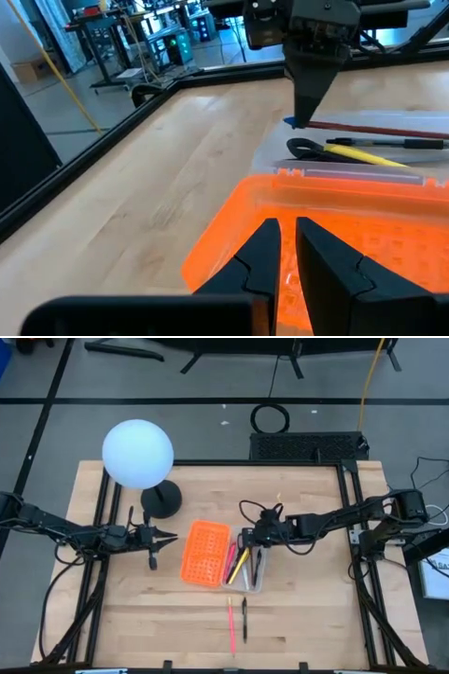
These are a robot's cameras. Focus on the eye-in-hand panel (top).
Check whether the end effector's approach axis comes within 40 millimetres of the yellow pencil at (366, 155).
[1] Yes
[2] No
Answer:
2
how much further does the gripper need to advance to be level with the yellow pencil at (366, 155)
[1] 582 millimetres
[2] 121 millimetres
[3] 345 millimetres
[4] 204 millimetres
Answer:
4
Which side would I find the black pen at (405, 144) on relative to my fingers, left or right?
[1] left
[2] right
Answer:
2
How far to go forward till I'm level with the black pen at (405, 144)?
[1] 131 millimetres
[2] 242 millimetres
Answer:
2
